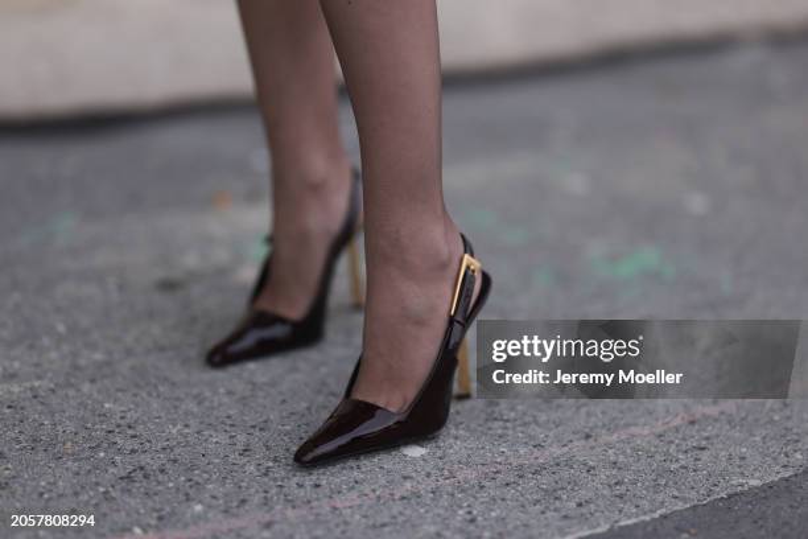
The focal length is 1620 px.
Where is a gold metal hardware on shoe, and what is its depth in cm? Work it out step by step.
Position in the image: (460, 278)
Edges: (449, 315), (473, 256)
Size in the image = √((473 − 449)² + (315 − 256)²) = 64 px
Actual size ≈ 5.1 cm
Distance from the camera = focal length × actual size / size in the image = 1620 × 5.1 / 64 = 129.1 cm
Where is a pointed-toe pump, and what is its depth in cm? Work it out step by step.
Position in the image: (429, 398)
Edges: (318, 464), (490, 279)
Size in the image = √((490 − 318)² + (464 − 279)²) = 253 px
Actual size ≈ 19.9 cm
Distance from the camera = focal length × actual size / size in the image = 1620 × 19.9 / 253 = 127.4 cm
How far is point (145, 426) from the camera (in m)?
1.323
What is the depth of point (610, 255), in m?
1.796
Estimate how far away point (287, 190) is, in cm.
147.2
